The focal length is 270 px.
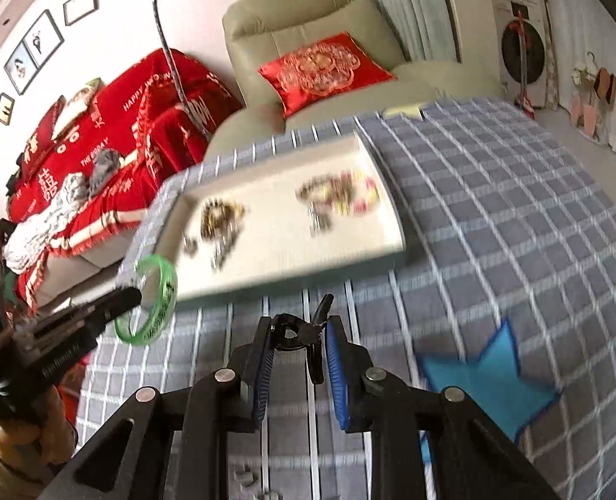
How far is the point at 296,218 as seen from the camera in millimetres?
299

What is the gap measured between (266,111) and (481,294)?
918 mm

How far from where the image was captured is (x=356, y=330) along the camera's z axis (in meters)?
0.20

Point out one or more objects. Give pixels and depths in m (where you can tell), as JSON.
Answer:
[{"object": "tray", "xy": [348, 248], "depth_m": 0.252}, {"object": "small black hair clip", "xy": [312, 334], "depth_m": 0.118}, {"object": "bangle", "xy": [162, 291]}]

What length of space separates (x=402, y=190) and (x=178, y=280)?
0.29 metres

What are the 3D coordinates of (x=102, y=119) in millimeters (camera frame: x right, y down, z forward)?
(-1264, -835, 1124)

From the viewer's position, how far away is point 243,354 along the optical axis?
92 mm

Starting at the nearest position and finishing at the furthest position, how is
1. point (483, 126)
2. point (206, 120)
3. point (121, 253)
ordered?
point (483, 126)
point (206, 120)
point (121, 253)

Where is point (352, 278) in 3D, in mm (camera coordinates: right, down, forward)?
(38, 24, 223)

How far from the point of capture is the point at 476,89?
0.55 metres

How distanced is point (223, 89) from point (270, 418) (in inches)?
62.44

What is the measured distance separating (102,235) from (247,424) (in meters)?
1.35

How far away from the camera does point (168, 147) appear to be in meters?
0.80

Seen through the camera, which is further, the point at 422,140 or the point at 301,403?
the point at 422,140

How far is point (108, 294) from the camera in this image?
0.552 feet

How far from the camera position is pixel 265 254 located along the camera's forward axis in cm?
28.0

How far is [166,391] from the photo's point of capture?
0.21m

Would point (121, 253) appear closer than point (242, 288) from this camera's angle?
No
